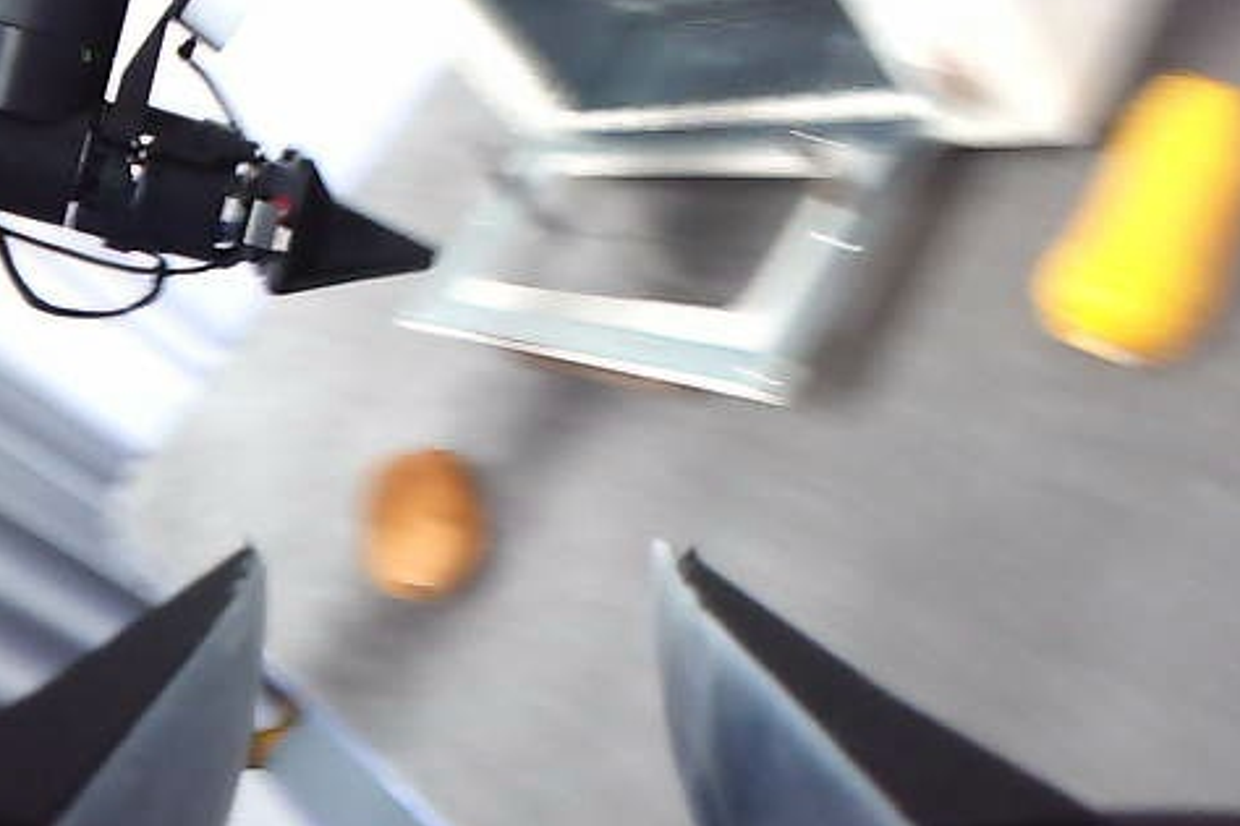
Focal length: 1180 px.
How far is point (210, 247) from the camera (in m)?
0.491
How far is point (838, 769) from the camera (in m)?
0.085
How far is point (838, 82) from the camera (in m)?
0.590
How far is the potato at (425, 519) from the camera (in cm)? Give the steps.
Physical span ≈ 8.1 cm
Opposite edges: (425, 448), (425, 599)
Span in the image = 599 - 448 = 151 px
Distance from the camera = focal length · physical span / span in the image = 1180 · 8.1 / 151 = 63.3 cm
